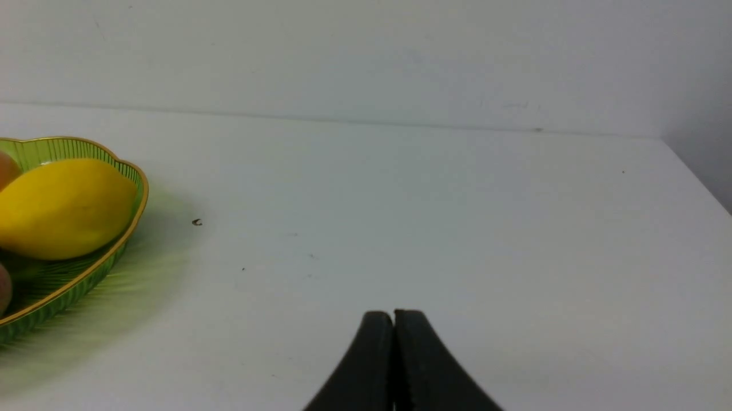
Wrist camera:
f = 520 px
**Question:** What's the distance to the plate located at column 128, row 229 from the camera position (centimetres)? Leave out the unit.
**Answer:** 33.7

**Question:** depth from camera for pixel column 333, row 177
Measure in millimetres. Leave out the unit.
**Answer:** 478

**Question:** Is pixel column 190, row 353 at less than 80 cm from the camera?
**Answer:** Yep

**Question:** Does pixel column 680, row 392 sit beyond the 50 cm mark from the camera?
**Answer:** Nope

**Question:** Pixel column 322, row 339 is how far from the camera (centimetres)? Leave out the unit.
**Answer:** 31.9

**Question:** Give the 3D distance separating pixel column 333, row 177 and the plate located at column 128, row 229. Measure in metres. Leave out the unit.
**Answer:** 0.190

